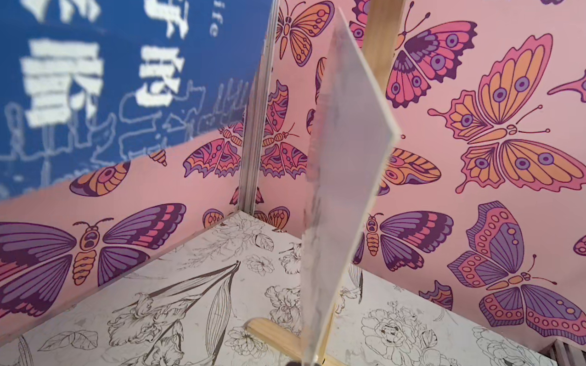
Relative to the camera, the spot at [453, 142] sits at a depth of 56.7 centimeters.
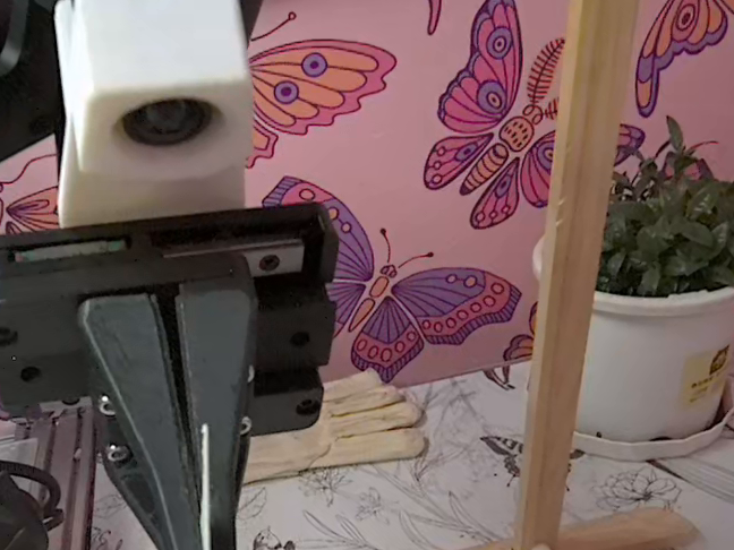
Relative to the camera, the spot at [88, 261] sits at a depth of 19.7 centimeters.
